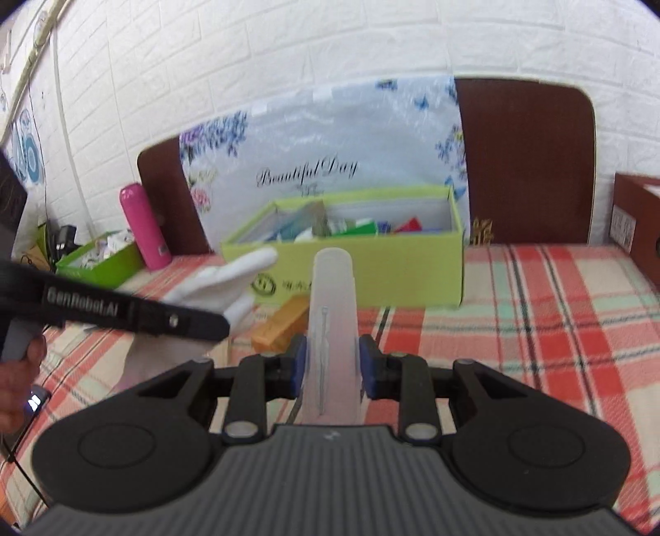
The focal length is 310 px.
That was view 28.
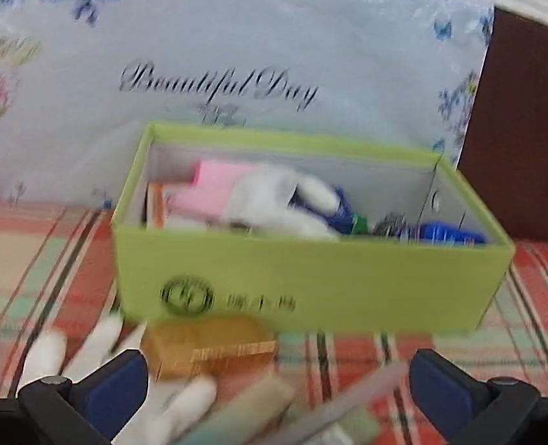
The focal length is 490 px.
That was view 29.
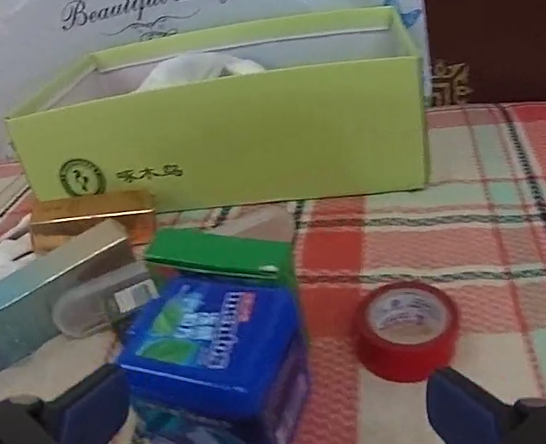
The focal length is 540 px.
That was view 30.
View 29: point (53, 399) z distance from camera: 8.5 cm
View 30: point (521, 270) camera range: 26.4 cm
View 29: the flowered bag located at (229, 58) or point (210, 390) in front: point (210, 390)
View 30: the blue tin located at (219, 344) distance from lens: 17.6 cm
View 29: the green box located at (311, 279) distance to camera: 31.6 cm
